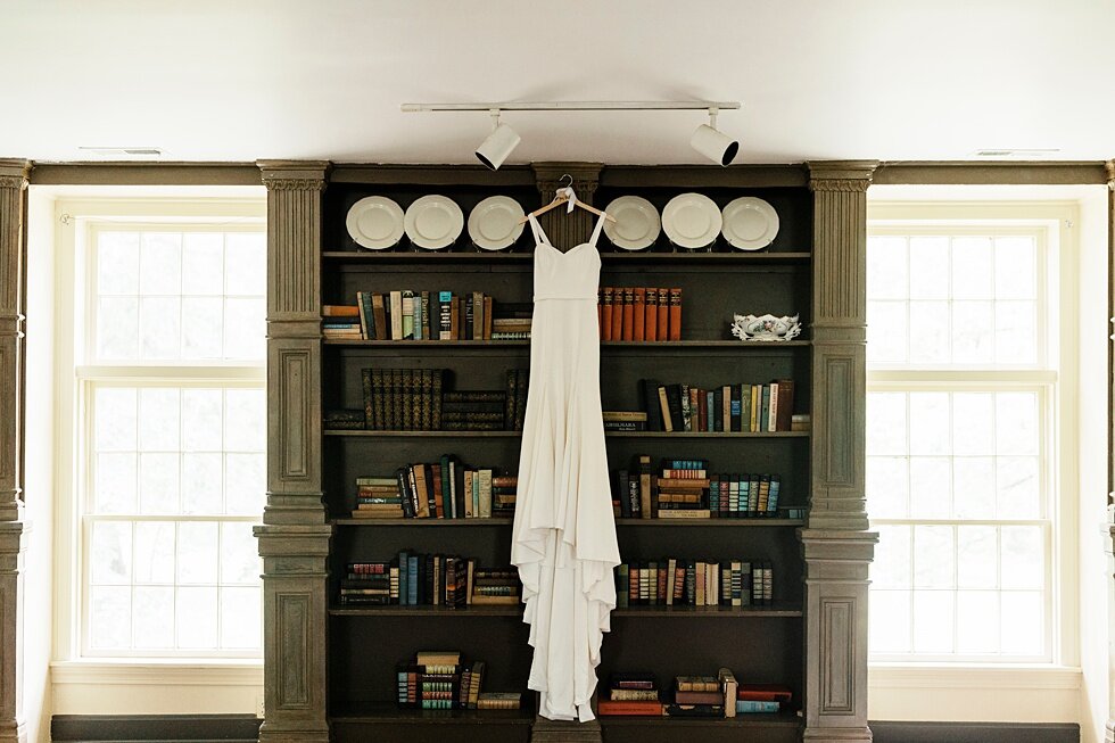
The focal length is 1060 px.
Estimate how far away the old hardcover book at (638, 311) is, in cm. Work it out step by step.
Edges: (639, 287), (639, 341)
Physical span ≈ 25.0 cm
Span in the image = 341 - 287 = 54 px
Distance from the camera = focal length × physical span / span in the image = 1060 × 25.0 / 54 = 490.7 cm
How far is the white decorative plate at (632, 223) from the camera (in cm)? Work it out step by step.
Edges: (603, 227), (661, 226)
Physical span ≈ 26.7 cm
Span in the image = √((661 - 603)² + (227 - 226)²) = 58 px
Distance from the camera = focal length × physical span / span in the image = 1060 × 26.7 / 58 = 488.0 cm
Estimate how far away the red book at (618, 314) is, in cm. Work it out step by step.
Edges: (618, 287), (616, 341)
Physical span ≈ 24.6 cm
Span in the image = √((618 - 616)² + (341 - 287)²) = 54 px
Distance from the camera = focal length × physical span / span in the image = 1060 × 24.6 / 54 = 482.9 cm
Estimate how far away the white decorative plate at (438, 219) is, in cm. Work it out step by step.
Edges: (403, 222), (464, 222)
Physical span ≈ 28.3 cm
Span in the image = 464 - 403 = 61 px
Distance from the camera = focal length × physical span / span in the image = 1060 × 28.3 / 61 = 491.8 cm
